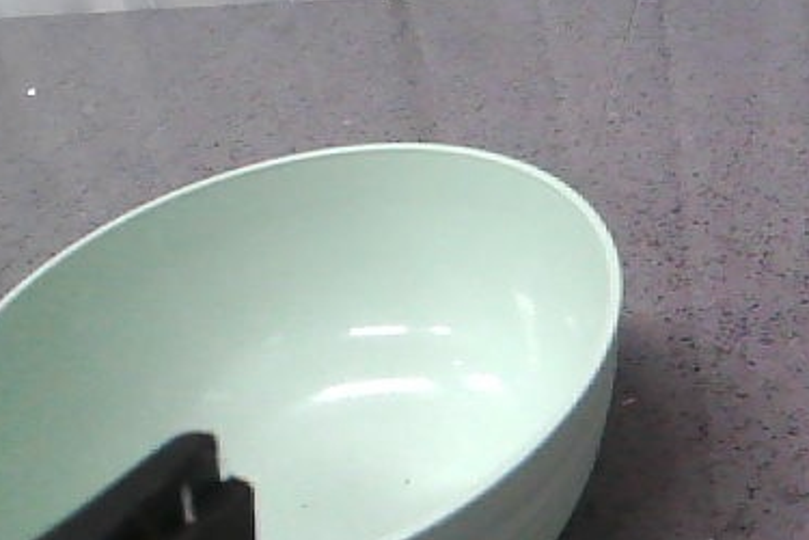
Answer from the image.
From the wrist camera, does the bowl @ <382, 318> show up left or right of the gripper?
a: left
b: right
a
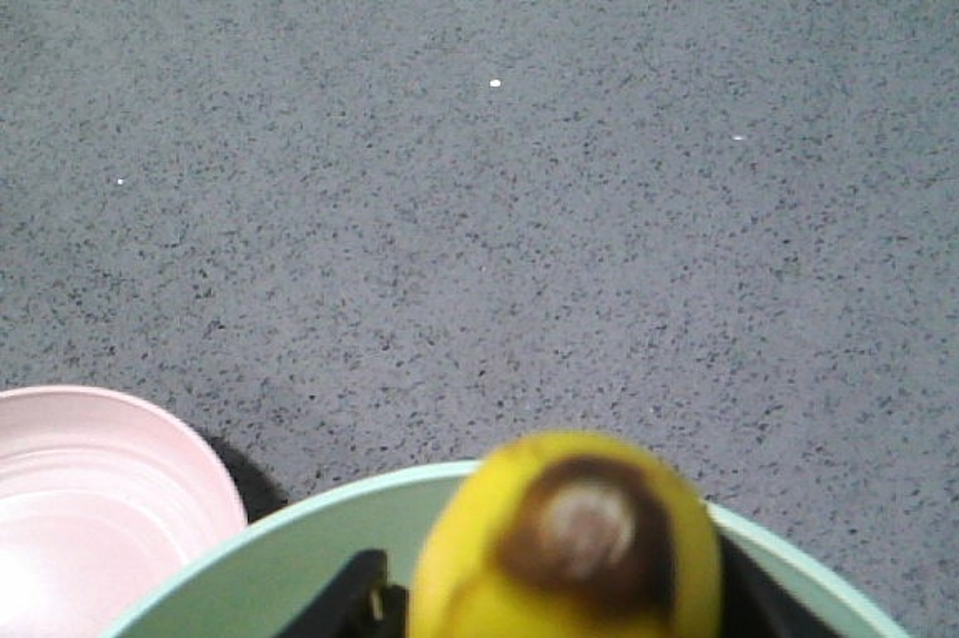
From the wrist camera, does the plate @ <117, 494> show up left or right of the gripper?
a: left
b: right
a
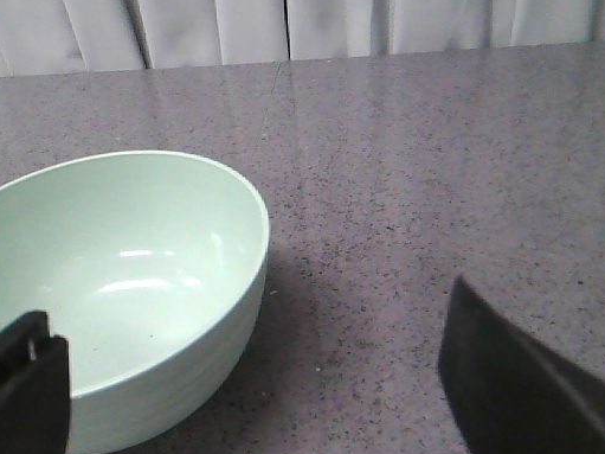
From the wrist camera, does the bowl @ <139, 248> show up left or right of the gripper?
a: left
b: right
a
